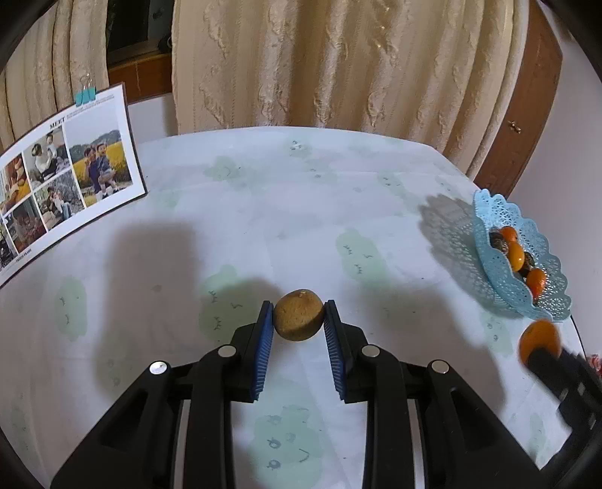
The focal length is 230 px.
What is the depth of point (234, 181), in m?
0.257
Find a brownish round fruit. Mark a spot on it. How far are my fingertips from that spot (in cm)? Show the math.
Where the fingertips would meet: pixel (298, 308), depth ≈ 13.1 cm
Brownish round fruit: pixel (300, 311), depth ≈ 11.2 cm
Forward = object depth − fingertip depth = 11.2 − 13.1 = -1.9 cm
Right of the fingertips ≈ 0.1 cm
Down from the fingertips ≈ -0.3 cm
Straight-line distance = √(forward² + right² + down²) = √((-1.9)² + 0.1² + (-0.3)²) = 1.9 cm
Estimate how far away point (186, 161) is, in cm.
27.7
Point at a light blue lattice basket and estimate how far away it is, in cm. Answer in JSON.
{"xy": [492, 211], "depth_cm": 25.3}
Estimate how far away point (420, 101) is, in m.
0.555
